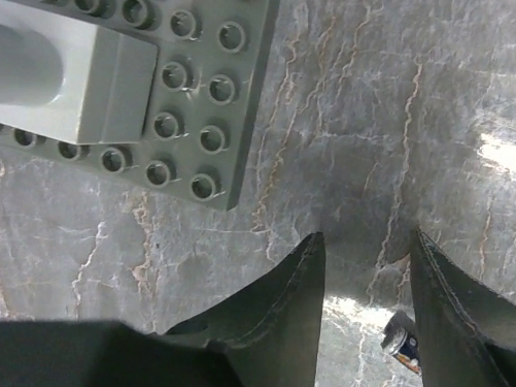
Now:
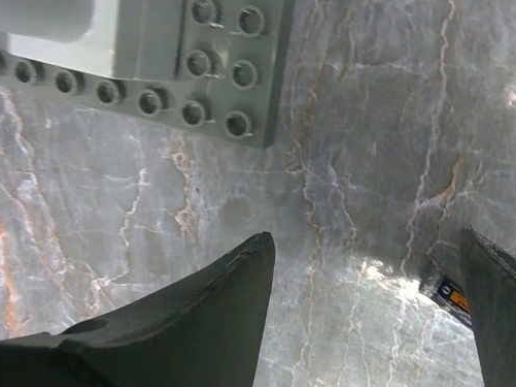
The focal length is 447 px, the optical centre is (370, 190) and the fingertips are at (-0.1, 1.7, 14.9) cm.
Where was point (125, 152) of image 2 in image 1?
[83, 204]
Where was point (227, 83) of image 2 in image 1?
[194, 145]
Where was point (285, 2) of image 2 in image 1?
[256, 71]
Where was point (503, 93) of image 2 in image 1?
[461, 168]
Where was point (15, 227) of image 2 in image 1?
out of view
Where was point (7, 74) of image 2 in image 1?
out of view
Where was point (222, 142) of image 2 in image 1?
[186, 202]
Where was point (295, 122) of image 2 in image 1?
[260, 184]
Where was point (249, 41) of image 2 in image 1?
[219, 108]
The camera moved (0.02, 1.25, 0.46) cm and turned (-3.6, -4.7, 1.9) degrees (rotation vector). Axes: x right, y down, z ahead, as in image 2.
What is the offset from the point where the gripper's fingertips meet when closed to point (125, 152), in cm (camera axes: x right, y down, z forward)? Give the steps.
Same point in image 1: (83, 204)
Lens distortion: small
Without the rotation = (83, 204) rotated by (3.6, 4.7, -1.9) degrees = (133, 184)
Shift in y = 184 − 152 = 32 px
Pixels from centre = 184 − 190 = -6 px
Depth = (focal length × move down − pixels from centre × move ahead) ÷ shift = (447 × 1.25 − (-6) × 0.46) ÷ 32 = (558.75 − (-2.76)) ÷ 32 = 561.51 ÷ 32 = 17.5 cm
Right of the camera ≈ -9.7 cm
Down from the camera ≈ -1.5 cm
From the fingertips = (right, down, depth) − fingertips = (-9.7, -1.5, 17.5) − (-0.1, 1.7, 14.9) = (-9.6, -3.2, 2.6) cm
Between the fingers? no
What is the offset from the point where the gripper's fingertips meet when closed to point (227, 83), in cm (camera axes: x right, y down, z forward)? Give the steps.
Same point in image 1: (194, 145)
Lens distortion: small
Without the rotation = (194, 145) rotated by (3.6, 4.7, -1.9) degrees = (232, 123)
Shift in y = 123 − 83 = 40 px
Pixels from centre = 123 − 190 = -67 px
Depth = (focal length × move down − pixels from centre × move ahead) ÷ shift = (447 × 1.25 − (-67) × 0.46) ÷ 40 = (558.75 − (-30.82)) ÷ 40 = 589.57 ÷ 40 = 14.7 cm
Right of the camera = (x − centre x) × depth ÷ focal length = (227 − 370) × 14.7 ÷ 447 = -4.7 cm
Down from the camera = (y − centre y) × depth ÷ focal length = (83 − 190) × 14.7 ÷ 447 = -3.5 cm
From the fingertips = (right, down, depth) − fingertips = (-4.7, -3.5, 14.7) − (-0.1, 1.7, 14.9) = (-4.6, -5.2, -0.2) cm
Between the fingers? no
